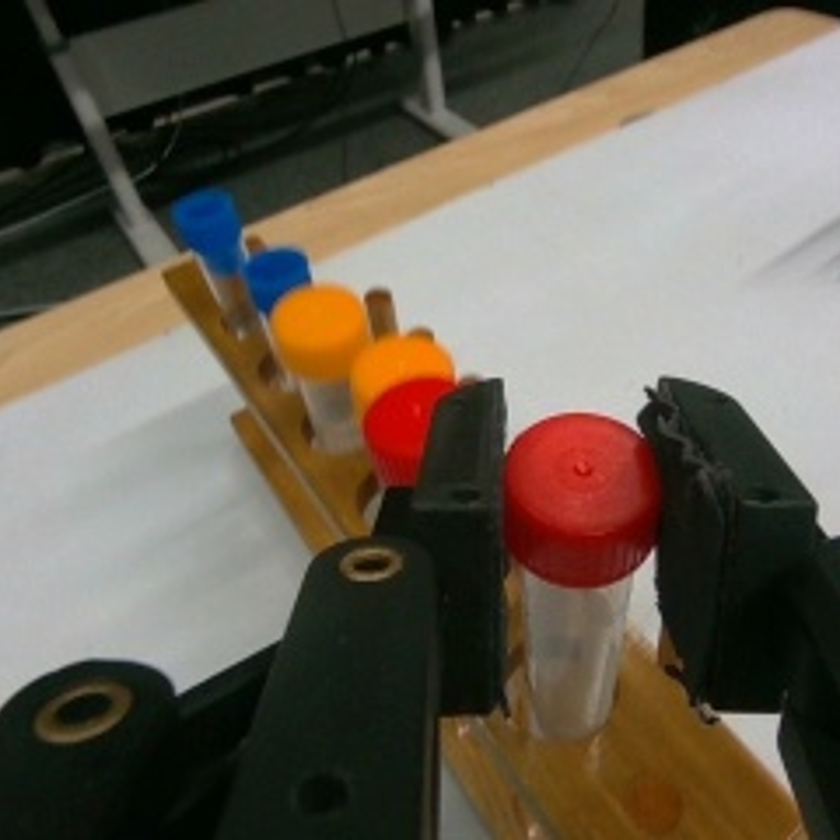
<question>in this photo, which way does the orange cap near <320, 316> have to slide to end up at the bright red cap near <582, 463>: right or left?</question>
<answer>Right.</answer>
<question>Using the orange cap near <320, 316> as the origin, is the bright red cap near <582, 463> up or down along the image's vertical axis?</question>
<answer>Down.</answer>
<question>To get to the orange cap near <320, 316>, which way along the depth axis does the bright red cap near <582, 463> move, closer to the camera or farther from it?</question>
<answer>Farther.</answer>
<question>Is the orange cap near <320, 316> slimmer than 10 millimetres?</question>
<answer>No.</answer>
